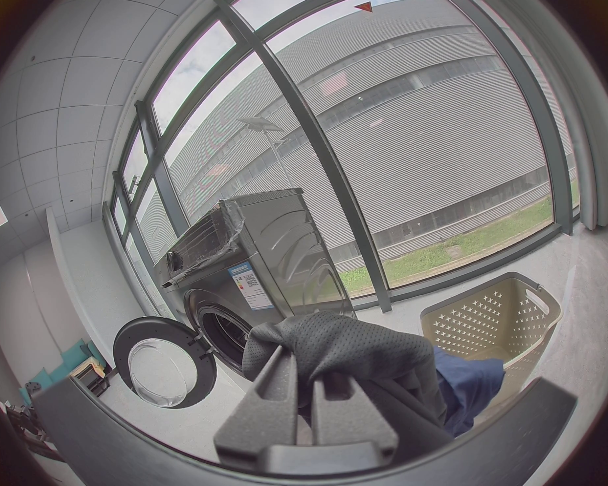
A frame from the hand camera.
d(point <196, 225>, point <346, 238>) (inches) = 33
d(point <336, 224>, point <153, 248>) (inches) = 104
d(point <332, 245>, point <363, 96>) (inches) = 36
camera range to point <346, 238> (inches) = 41
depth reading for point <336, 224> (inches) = 40
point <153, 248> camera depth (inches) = 80
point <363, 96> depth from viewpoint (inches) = 29
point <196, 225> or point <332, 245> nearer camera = point <196, 225>
